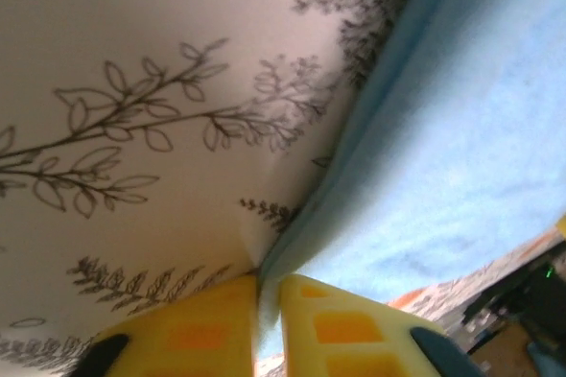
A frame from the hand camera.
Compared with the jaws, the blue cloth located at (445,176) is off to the right.
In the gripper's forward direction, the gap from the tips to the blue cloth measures 0.012 meters.
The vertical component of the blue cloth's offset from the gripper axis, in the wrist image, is 0.026 meters up.
